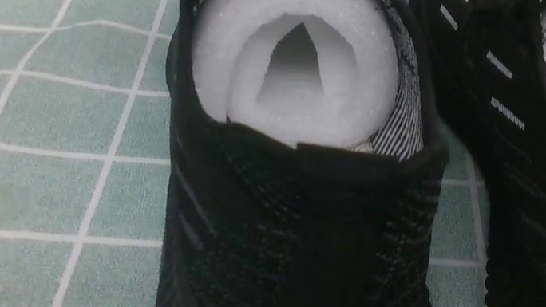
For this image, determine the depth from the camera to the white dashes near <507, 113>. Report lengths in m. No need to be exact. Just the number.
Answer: 0.22
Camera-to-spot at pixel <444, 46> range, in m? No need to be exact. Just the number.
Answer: 0.28
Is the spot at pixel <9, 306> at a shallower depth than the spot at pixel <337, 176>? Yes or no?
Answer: no
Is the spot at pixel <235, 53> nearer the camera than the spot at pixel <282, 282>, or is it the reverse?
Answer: spot at pixel <282, 282>
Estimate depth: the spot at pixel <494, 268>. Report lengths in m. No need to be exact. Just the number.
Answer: 0.24
